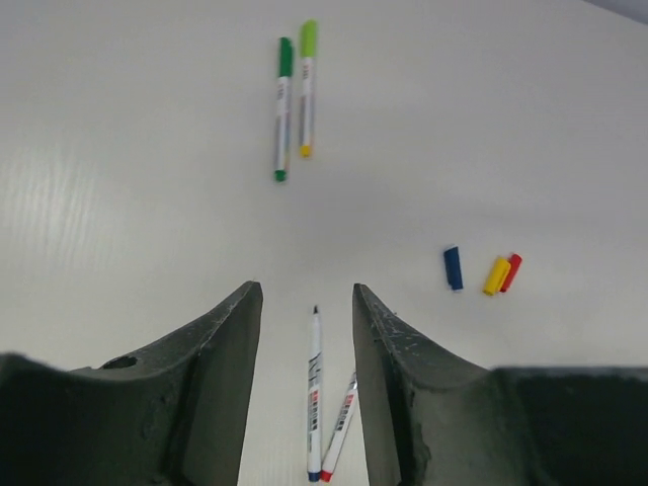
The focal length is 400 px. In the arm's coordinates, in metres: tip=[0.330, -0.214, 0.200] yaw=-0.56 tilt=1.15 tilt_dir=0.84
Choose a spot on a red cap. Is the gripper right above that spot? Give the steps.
Red cap: at (516, 260)
Going straight down, the gripper lands at: (248, 323)
Offset right in the image ≈ 0.267 m
Offset up in the image ≈ 0.068 m
Image right, in the arm's axes = (cos(yaw), sin(yaw)) = (cos(-0.56), sin(-0.56)) = (0.847, -0.531)
Image up, in the arm's axes = (-sin(yaw), cos(yaw)) = (0.531, 0.847)
Move = offset right × image right + offset up × image up = 0.267 × (0.847, -0.531) + 0.068 × (0.531, 0.847) = (0.262, -0.084) m
Goal = tip + move = (0.330, -0.214) + (0.262, -0.084) = (0.592, -0.298) m
Distance to move = √(0.262² + (-0.084)²) = 0.275 m
Lined up (within 0.02 m)? 0.275 ≥ 0.02, so no
